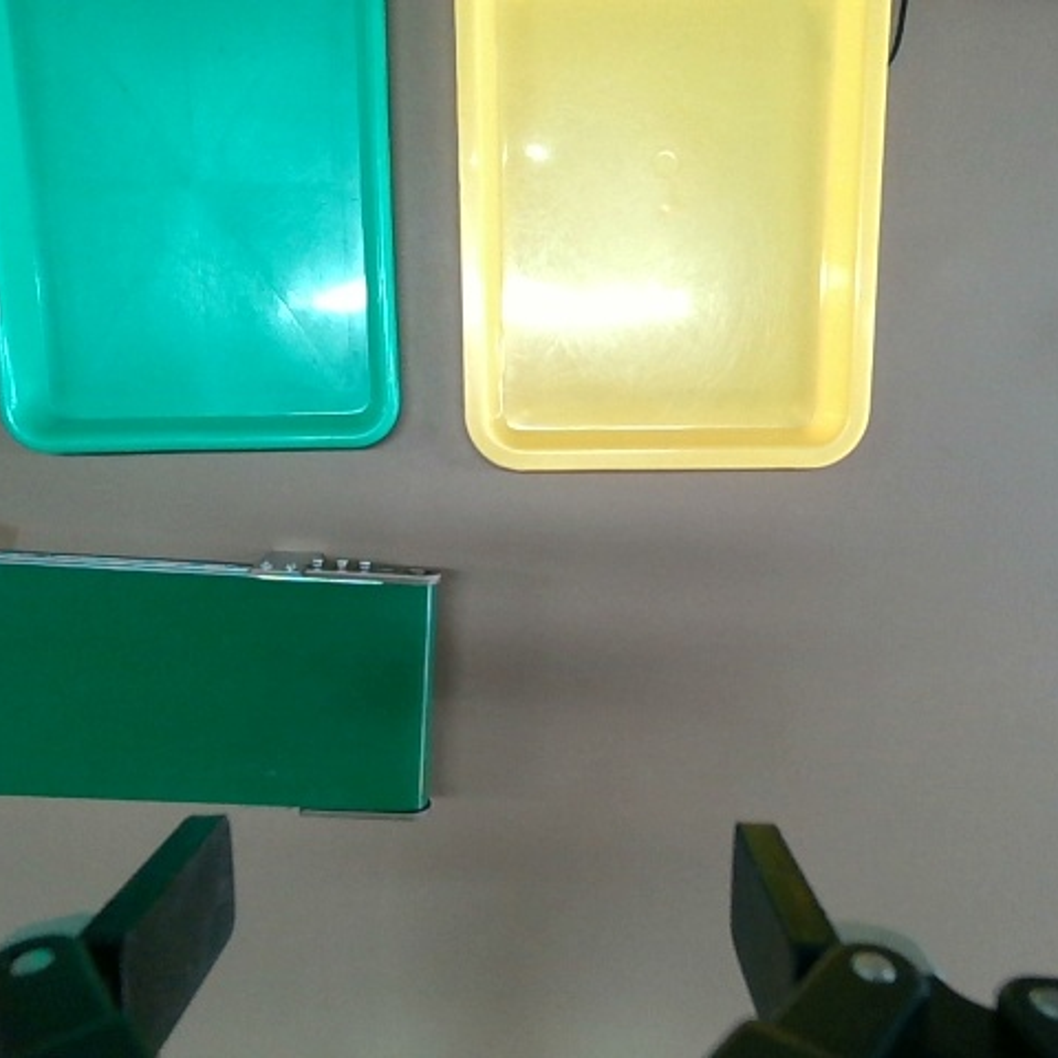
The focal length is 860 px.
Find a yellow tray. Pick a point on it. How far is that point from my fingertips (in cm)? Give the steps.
Where the fingertips would meet: at (491, 843), depth ~ 16.4 cm
Yellow tray: at (671, 155), depth ~ 54.9 cm
Ahead = object depth - fingertip depth = 54.9 - 16.4 = 38.5 cm
Right of the fingertips ~ 9.0 cm
Down from the fingertips ~ -30.3 cm
Straight-line distance = sqrt(ahead**2 + right**2 + down**2) = sqrt(38.5**2 + 9.0**2 + (-30.3)**2) = 49.8 cm
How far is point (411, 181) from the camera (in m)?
0.545
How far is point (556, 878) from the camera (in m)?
0.627
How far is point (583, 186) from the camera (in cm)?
55.0
